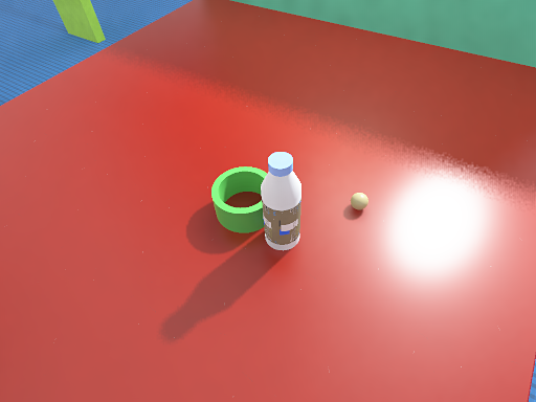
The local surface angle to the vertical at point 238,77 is 90°.
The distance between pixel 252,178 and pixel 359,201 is 17cm.
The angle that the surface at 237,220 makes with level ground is 90°.
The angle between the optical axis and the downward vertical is 41°.
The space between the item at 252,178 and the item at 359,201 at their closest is 12cm.
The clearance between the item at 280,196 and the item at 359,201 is 9cm.
